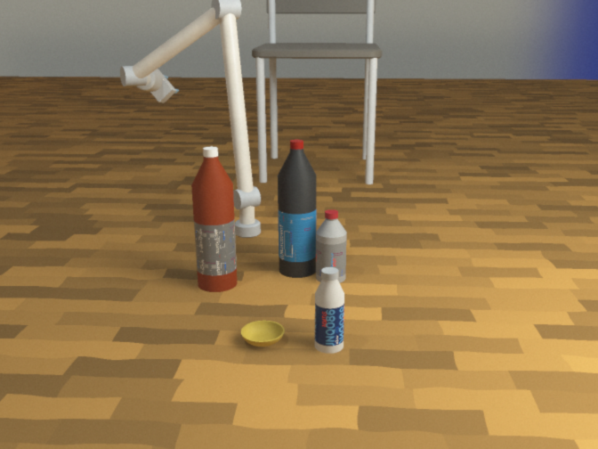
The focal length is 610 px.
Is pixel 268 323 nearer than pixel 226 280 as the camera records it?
Yes

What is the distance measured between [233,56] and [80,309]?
28.77 inches

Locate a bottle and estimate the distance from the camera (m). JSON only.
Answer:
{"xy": [329, 313], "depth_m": 1.080}

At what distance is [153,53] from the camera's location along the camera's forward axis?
5.415 feet

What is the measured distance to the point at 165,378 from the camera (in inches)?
40.80

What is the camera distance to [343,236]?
1.359m

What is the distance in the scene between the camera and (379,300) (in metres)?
1.305

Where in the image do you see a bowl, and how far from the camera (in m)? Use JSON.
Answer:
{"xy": [262, 332], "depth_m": 1.169}

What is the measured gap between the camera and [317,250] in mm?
1382

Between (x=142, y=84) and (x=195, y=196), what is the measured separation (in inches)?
22.77

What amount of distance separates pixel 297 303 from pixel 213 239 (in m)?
0.225

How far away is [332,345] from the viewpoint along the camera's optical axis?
3.614 feet

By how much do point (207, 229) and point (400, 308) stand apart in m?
0.437

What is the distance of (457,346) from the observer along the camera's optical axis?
112.4 cm

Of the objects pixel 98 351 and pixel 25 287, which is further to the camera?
pixel 25 287

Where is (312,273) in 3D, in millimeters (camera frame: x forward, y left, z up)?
(1434, -32, -114)

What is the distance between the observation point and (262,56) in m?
2.049

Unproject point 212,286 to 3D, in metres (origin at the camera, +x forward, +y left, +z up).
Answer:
(1.345, 0.189, -0.135)
